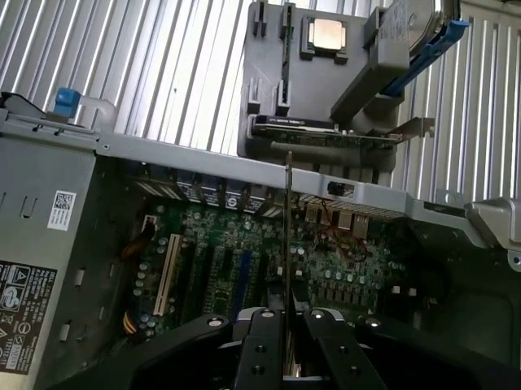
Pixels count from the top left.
> How wide is the square silver processor chip at (326, 32), so I know how far to open the claw?
around 2 in
> Give the depth of the square silver processor chip at (326, 32) relative to the camera.
around 16 in
